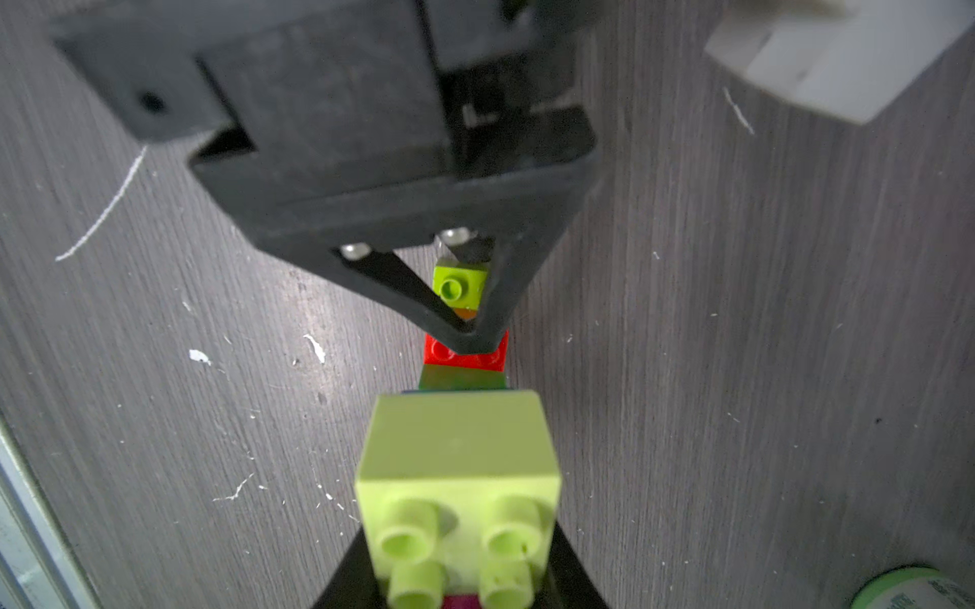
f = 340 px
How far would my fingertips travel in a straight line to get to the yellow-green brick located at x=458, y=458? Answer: 4.3 cm
